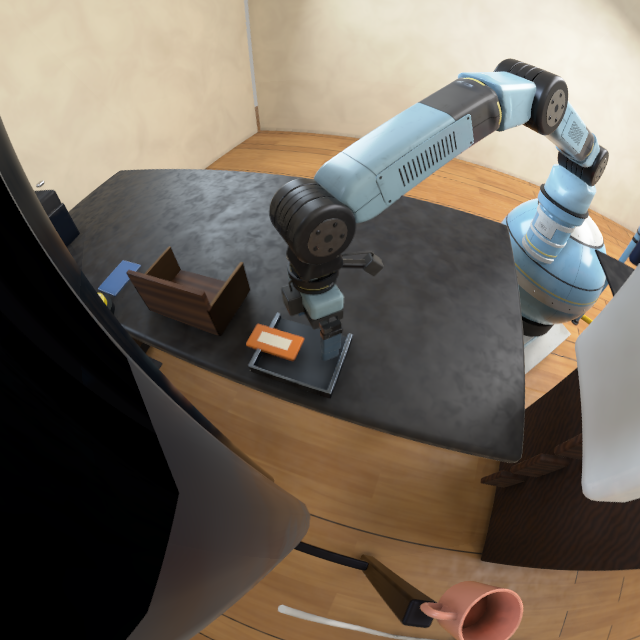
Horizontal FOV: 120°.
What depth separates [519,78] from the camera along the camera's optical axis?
11.15 inches

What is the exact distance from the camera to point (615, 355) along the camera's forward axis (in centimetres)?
29.0

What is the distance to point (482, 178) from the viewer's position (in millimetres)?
2475

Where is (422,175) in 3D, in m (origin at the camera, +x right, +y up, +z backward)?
(0.123, 0.174, -0.326)

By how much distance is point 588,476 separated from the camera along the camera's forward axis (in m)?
0.266

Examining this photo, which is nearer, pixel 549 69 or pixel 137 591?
pixel 137 591

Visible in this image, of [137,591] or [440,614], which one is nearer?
[137,591]

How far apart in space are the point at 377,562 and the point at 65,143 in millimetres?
2545

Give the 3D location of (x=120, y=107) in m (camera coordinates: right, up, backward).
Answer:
(-1.388, 1.478, -1.443)

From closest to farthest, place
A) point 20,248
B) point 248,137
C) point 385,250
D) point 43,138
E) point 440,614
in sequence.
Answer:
point 20,248
point 440,614
point 385,250
point 43,138
point 248,137

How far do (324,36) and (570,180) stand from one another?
2920mm

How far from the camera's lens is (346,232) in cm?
33.2

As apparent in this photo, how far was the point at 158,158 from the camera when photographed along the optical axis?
200.1cm

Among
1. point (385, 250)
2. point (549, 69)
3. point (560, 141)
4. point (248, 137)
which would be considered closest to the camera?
point (560, 141)

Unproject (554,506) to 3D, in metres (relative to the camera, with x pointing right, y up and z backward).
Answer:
(0.656, -0.522, -0.563)

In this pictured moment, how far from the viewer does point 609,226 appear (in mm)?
2186

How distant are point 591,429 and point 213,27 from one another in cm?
347.6

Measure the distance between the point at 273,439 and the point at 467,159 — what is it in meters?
3.200

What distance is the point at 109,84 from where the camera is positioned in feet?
4.131

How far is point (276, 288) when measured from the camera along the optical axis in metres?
0.627

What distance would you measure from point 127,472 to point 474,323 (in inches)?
23.94

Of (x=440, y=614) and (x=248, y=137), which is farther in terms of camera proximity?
(x=248, y=137)

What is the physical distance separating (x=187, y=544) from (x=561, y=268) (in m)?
1.164
